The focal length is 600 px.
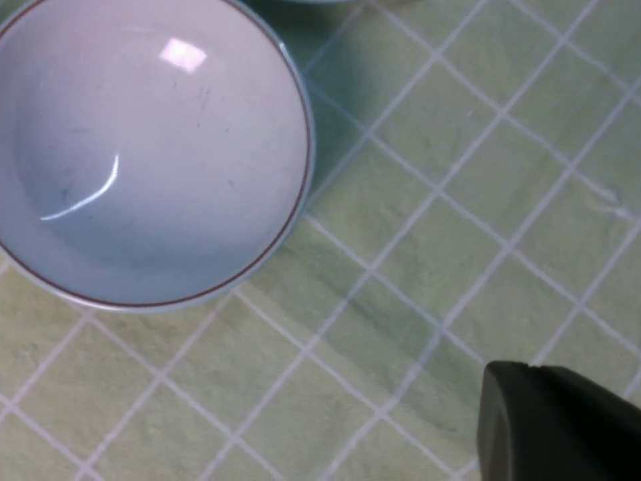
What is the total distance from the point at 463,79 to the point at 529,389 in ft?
0.659

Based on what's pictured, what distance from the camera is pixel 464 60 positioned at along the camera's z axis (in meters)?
0.277

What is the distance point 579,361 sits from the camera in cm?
26.7

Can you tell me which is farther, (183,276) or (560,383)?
(183,276)

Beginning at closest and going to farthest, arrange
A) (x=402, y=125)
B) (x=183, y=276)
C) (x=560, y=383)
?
(x=560, y=383) → (x=183, y=276) → (x=402, y=125)

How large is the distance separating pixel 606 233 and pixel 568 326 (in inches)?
1.79

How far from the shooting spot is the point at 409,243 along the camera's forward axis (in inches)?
10.46

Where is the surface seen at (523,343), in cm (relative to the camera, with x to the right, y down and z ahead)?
(8.8, 4.5, 26.6)

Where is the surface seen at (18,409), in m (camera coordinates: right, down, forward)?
(-0.124, 0.070, 0.245)

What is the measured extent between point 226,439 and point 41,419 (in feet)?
0.250

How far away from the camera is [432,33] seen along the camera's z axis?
277mm

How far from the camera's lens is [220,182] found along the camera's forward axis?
0.851 feet

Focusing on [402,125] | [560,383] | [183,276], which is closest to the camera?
[560,383]

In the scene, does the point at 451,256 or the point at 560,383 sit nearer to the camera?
the point at 560,383

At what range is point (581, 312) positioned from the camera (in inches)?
10.61

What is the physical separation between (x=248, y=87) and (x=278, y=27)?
0.118 ft

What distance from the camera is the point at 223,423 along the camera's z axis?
25.2 cm

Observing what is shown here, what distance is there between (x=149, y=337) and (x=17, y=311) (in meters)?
0.055

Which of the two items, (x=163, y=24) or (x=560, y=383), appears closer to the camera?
(x=560, y=383)

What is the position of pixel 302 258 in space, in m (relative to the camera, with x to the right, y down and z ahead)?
(-0.008, 0.008, 0.261)

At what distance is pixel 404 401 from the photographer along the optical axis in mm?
259

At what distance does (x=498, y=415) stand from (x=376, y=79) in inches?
7.75

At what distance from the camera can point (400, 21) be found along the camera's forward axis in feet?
0.905
